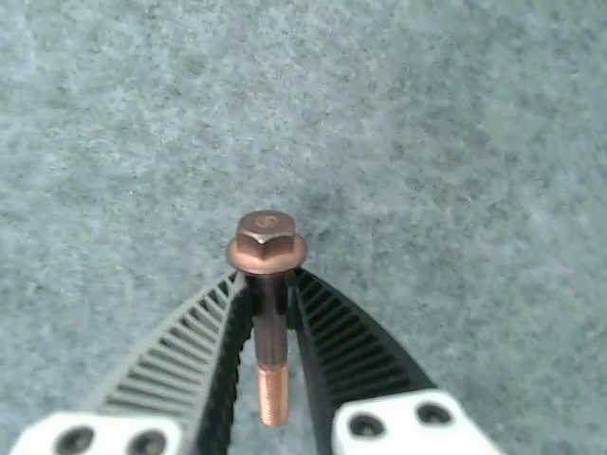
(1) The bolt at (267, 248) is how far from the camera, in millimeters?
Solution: 110 millimeters
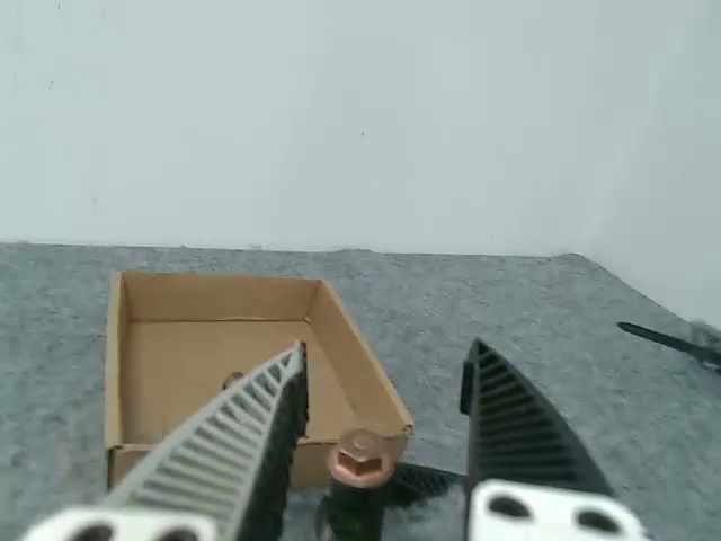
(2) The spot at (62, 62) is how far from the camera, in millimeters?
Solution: 428 millimeters
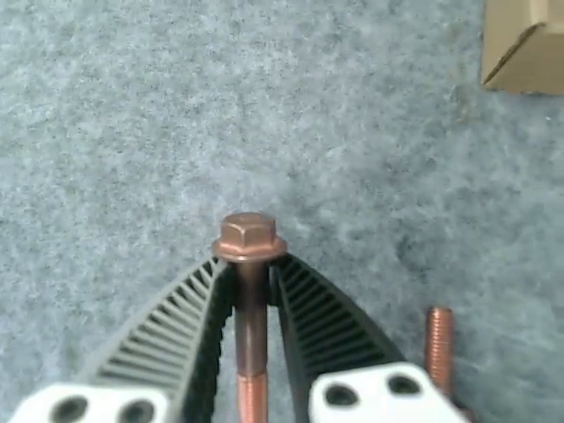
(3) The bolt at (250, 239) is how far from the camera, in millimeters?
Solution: 113 millimeters
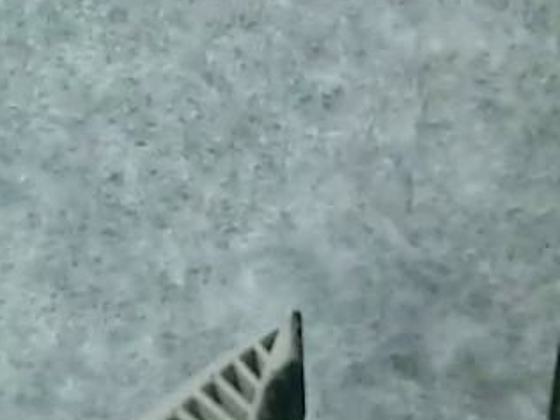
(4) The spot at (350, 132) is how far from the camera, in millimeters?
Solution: 152 millimeters
